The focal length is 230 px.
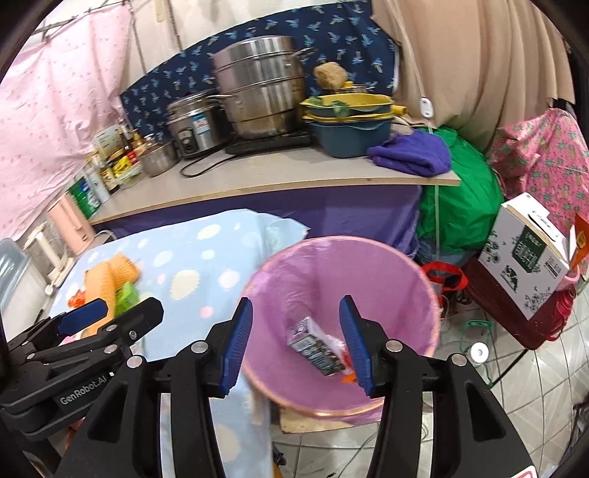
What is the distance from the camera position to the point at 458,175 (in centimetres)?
50.3

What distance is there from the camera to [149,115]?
3.059 feet

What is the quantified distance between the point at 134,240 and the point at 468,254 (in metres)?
0.99

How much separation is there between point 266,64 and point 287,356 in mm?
681

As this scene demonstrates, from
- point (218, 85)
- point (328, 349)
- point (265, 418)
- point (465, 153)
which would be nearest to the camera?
point (265, 418)

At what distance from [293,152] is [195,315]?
1.688 ft

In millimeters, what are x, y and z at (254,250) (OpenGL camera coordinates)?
(-72, -7, -399)

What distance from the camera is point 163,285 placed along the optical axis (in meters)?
0.36

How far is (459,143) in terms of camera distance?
0.65m

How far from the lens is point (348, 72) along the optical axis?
661 mm

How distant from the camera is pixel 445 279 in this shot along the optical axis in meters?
0.65

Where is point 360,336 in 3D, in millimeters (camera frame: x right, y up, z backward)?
(26, -36, -86)

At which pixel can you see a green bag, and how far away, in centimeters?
[460,210], 50.7 centimeters

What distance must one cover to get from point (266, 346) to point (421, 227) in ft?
1.86

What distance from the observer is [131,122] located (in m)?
0.96

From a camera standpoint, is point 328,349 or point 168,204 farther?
point 168,204

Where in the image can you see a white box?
(526, 254)

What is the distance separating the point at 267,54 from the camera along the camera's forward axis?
445 millimetres

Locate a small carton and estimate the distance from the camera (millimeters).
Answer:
(317,346), 346 millimeters

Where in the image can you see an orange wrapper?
(348, 377)

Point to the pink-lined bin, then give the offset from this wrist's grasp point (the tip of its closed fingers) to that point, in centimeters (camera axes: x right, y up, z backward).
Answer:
(331, 265), offset (5.5, 0.8, -22.7)
